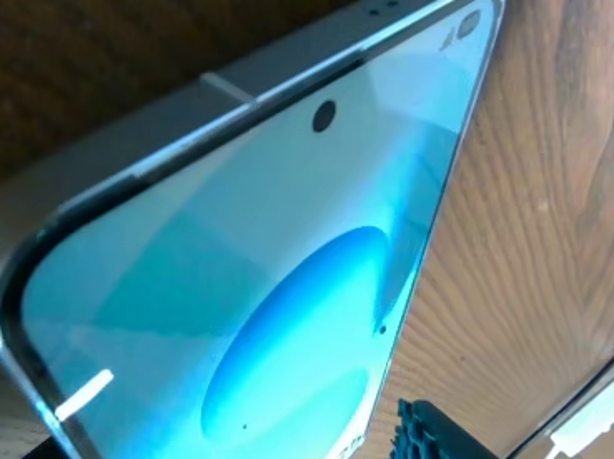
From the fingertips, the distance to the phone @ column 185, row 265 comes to 5 centimetres.
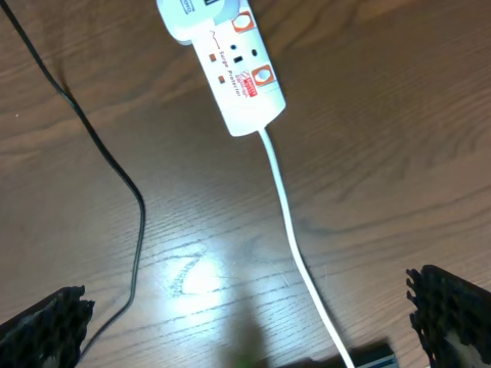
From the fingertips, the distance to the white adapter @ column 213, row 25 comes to 26 centimetres.
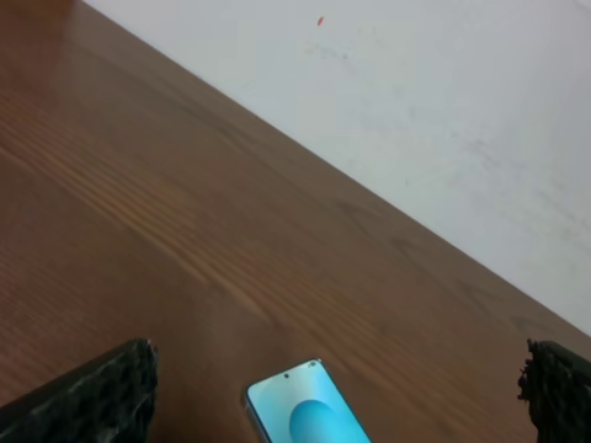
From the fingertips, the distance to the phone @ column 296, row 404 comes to 19 centimetres.
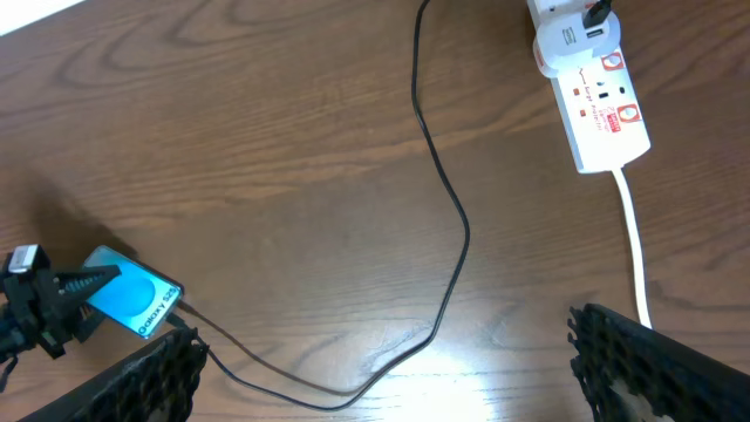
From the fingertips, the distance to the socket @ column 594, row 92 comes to 39 centimetres.
